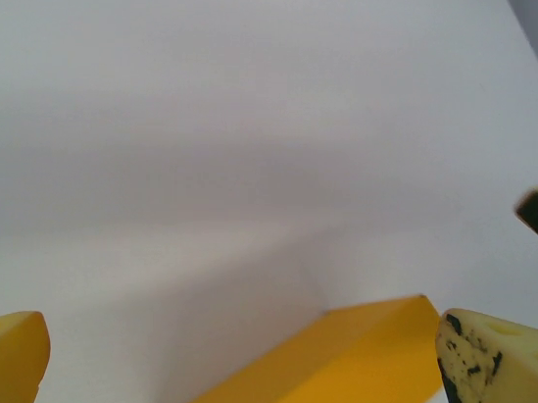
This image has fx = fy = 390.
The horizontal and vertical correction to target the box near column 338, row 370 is 2.0 in to the right and 4.0 in down.
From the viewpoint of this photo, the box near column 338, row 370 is 7.9 in away.
